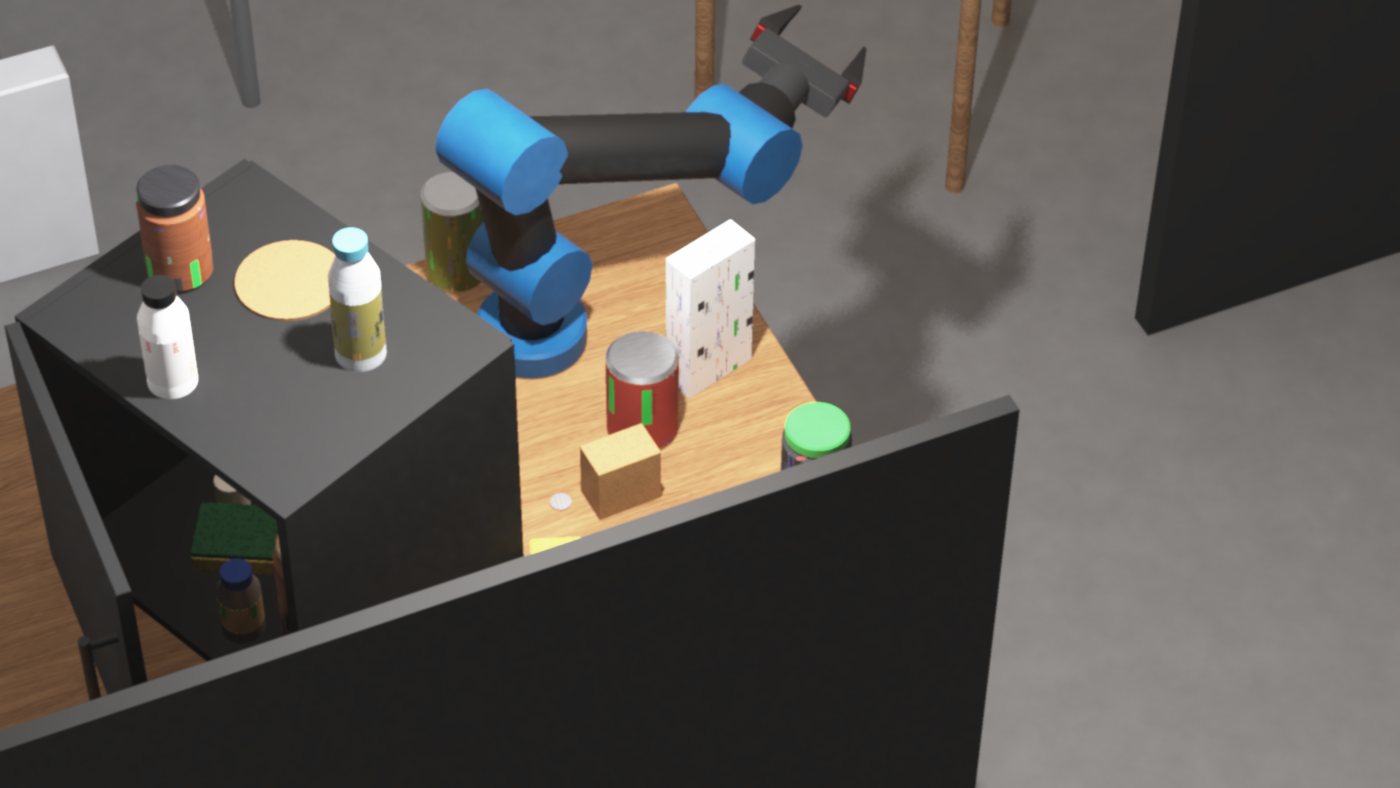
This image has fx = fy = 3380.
Does the gap between the lens and the sponge located at 233,537 exceed 200 centimeters?
[A] Yes
[B] No
Answer:
A
The box located at 711,306 is how far from the camera?
[A] 209 centimeters
[B] 77 centimeters
[C] 343 centimeters
[D] 127 centimeters
Answer:
C
What is the distance between the camera and the surface at 702,98?
[A] 346 centimeters
[B] 174 centimeters
Answer:
A
Distance of the surface at 781,180 from the lens?
[A] 348 centimeters
[B] 501 centimeters
[C] 242 centimeters
[D] 168 centimeters
Answer:
A
How far from the bottle located at 166,339 is the sponge located at 233,537?
[A] 22 centimeters
[B] 38 centimeters
[C] 13 centimeters
Answer:
B
